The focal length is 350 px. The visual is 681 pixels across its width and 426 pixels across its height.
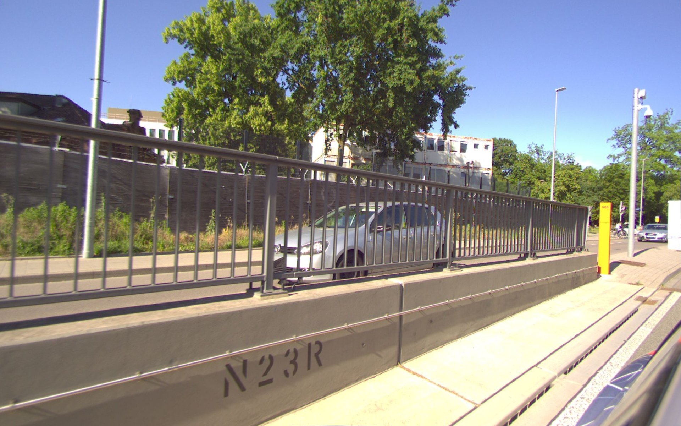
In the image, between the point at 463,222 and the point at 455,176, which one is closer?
the point at 463,222

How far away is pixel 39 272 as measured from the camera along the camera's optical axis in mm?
5808

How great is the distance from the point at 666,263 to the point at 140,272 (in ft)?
42.9

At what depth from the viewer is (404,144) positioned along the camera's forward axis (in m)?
22.7

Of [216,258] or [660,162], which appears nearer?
[216,258]

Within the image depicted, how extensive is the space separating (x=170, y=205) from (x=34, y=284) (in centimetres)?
488

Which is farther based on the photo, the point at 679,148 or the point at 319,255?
the point at 679,148

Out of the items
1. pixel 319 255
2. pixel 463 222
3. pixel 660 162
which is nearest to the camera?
pixel 463 222

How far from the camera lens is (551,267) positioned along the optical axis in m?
5.87

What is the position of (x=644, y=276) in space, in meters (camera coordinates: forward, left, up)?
(7.78, -6.83, -1.44)

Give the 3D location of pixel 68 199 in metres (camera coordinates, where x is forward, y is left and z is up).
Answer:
(8.59, 6.51, 0.23)

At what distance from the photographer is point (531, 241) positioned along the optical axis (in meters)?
5.84

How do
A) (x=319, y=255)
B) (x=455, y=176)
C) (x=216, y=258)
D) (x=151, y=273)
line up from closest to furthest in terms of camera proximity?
(x=319, y=255), (x=151, y=273), (x=216, y=258), (x=455, y=176)

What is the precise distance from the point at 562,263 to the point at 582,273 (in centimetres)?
125

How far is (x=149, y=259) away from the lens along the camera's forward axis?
7476 mm

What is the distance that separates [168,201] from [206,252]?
224 cm

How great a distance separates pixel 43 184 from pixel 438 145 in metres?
37.1

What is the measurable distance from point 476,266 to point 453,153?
27.3 meters

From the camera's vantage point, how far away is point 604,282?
7.32m

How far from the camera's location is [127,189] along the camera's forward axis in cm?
946

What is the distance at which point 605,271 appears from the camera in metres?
8.14

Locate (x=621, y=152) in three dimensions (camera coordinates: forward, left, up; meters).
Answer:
(72.64, -58.92, 11.10)

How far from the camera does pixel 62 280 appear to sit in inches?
225
